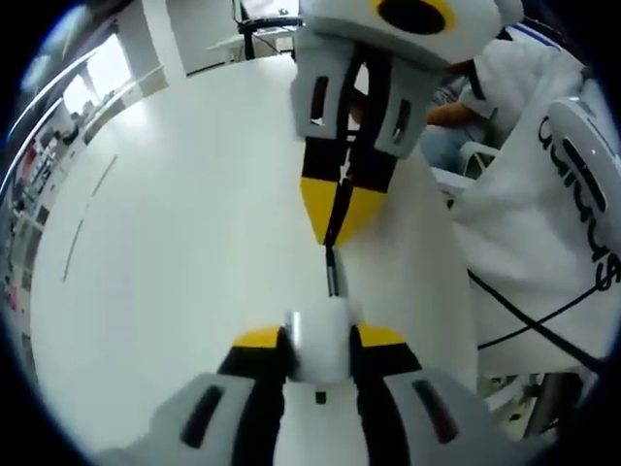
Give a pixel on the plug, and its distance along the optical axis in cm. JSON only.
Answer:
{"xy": [332, 272], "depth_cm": 13.8}

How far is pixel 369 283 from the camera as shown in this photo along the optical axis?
0.14 meters

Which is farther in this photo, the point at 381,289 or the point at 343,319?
the point at 381,289

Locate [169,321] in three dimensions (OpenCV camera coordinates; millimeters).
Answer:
(-122, 75, 127)

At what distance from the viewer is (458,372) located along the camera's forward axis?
100 mm

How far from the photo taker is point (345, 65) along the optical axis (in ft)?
0.26

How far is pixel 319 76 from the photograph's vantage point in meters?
0.08

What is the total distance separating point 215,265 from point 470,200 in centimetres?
42.0

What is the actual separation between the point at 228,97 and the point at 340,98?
13.31 inches

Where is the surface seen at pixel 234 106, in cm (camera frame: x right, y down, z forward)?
(-13.7, -21.4, 27.9)

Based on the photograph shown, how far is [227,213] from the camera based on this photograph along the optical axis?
0.17 metres

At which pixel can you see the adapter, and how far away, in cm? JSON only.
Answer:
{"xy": [320, 340], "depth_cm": 9.4}

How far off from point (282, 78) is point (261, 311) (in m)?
0.43

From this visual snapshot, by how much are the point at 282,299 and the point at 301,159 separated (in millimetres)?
139

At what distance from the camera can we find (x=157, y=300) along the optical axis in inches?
5.31

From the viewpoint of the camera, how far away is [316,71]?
8.1cm

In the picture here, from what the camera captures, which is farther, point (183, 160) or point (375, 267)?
point (183, 160)

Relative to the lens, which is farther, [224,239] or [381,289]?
[224,239]

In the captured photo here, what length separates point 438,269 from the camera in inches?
5.61
